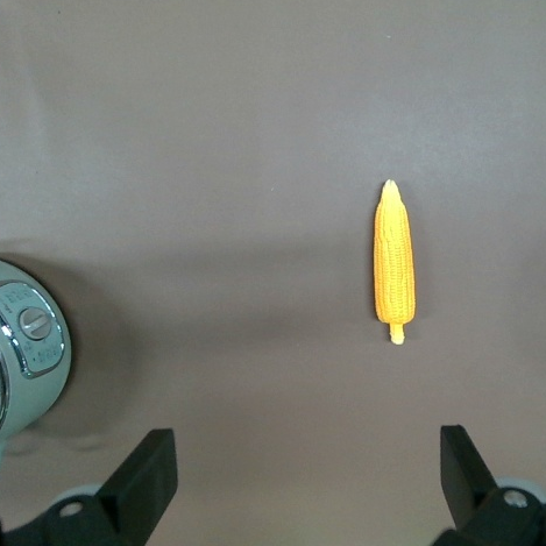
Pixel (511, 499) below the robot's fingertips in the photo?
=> Yes.
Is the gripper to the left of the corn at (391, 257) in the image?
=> Yes.
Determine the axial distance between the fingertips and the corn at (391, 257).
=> Roughly 39.9 centimeters.
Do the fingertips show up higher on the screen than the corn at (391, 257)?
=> No.
